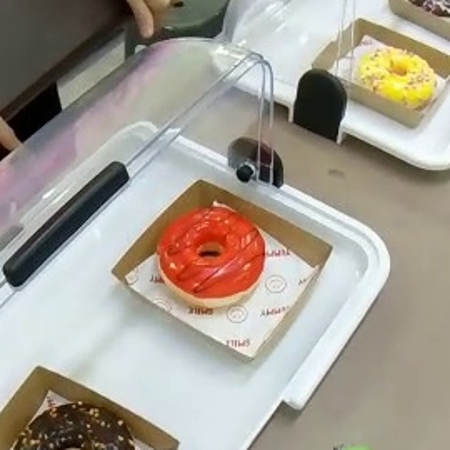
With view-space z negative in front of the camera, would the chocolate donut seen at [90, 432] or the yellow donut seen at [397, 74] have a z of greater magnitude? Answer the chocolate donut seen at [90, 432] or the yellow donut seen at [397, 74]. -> the yellow donut
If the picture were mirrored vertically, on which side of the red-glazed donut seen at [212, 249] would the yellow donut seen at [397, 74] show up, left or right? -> right
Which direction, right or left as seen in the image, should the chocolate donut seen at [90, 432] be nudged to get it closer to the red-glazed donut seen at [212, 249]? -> right
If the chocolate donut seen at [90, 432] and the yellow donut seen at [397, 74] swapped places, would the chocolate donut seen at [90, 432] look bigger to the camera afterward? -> no
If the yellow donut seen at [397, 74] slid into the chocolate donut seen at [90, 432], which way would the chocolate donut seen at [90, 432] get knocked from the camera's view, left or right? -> left
